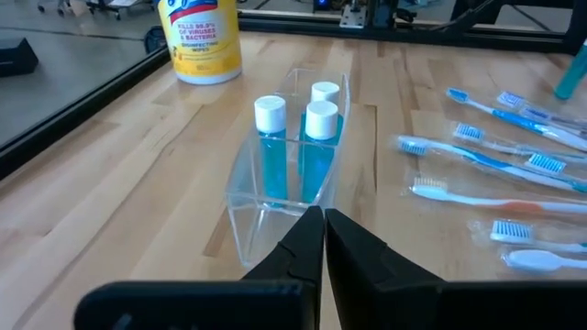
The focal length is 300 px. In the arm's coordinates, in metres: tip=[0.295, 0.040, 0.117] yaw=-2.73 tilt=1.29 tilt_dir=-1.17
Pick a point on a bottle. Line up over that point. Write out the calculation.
Bottle: pixel (198, 21)
Spot straight below the gripper: below the picture
Offset right in the picture: about -0.137 m
Offset up in the picture: about 0.350 m
Picture right, in the arm's axes = (cos(yaw), sin(yaw)) = (cos(-2.73), sin(-2.73)) = (-0.916, -0.400)
Picture up, in the arm's axes = (-sin(yaw), cos(yaw)) = (0.400, -0.916)
Move = offset right * picture right + offset up * picture up = -0.137 * (-0.916, -0.400) + 0.350 * (0.400, -0.916) = (0.265, -0.266) m
Goal = tip + move = (0.295, 0.040) + (0.265, -0.266) = (0.560, -0.226) m
Distance to move = sqrt(0.265^2 + (-0.266)^2) = 0.375 m
Lined up before moving (within 0.02 m)? 0.375 >= 0.02, so no
